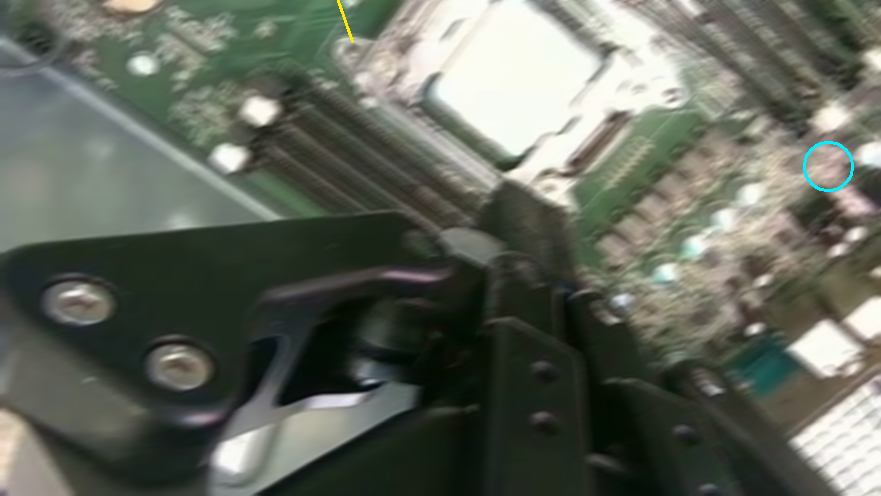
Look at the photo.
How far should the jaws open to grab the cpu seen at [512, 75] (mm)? 43 mm.
